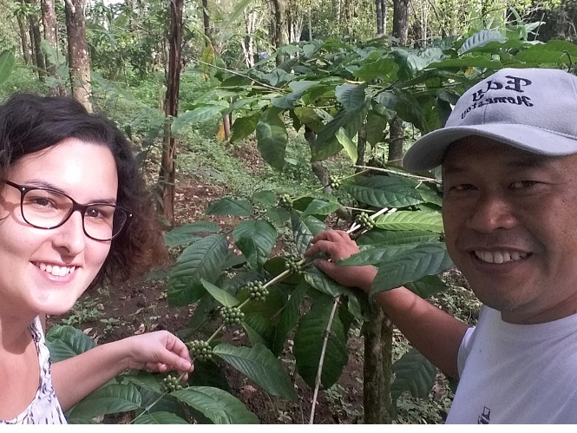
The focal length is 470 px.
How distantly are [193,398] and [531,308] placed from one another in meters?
0.56

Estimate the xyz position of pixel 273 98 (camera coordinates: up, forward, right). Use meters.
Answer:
(0.38, 1.52, -0.05)

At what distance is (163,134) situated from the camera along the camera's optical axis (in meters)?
2.82

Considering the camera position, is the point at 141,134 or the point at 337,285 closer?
the point at 337,285

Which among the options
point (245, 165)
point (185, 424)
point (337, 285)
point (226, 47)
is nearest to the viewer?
point (185, 424)

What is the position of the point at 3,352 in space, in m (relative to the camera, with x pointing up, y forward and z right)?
(-0.24, 0.79, -0.51)

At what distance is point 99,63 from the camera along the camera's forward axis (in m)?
6.37

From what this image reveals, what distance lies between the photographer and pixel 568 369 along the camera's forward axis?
2.34ft

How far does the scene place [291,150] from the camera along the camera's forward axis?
4.26 m

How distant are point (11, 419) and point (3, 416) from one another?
0.8 inches

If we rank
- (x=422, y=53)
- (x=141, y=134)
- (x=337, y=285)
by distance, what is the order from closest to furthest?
(x=337, y=285), (x=422, y=53), (x=141, y=134)

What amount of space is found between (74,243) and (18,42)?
9.69 metres

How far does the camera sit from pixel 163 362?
36.3 inches

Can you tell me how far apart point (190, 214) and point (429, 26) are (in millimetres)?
2344

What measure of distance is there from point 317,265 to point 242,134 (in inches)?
30.0

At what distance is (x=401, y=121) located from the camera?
6.40ft

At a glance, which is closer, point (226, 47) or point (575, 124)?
point (575, 124)

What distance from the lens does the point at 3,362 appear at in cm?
79

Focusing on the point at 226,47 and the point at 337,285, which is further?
the point at 226,47

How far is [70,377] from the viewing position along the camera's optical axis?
98cm

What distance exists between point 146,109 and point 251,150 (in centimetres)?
202

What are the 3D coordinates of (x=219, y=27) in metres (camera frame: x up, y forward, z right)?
(1.45, 3.54, -0.54)

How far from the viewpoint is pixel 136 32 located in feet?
18.1
